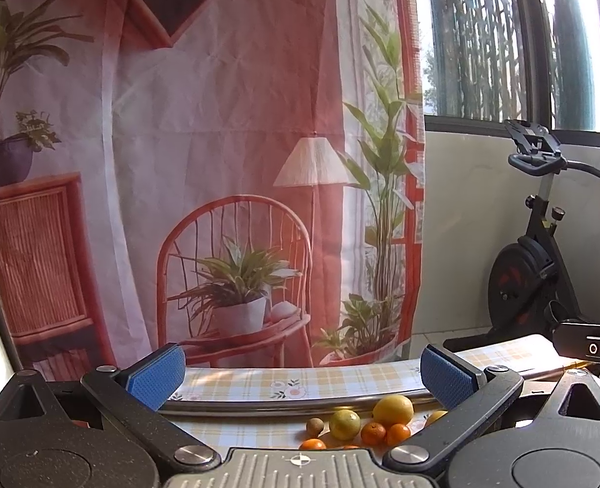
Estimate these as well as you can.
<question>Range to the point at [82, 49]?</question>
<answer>The depth is 53cm.</answer>
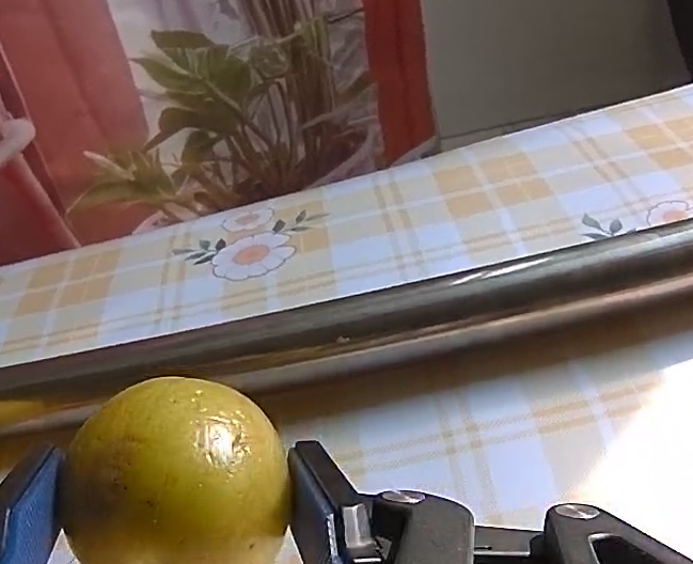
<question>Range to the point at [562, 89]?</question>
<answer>The depth is 135cm.</answer>
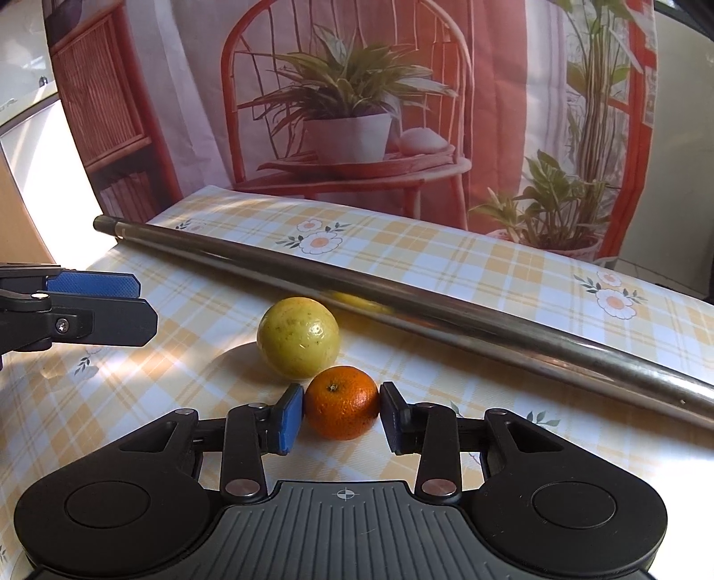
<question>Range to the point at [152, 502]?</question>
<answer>The depth is 5cm.</answer>
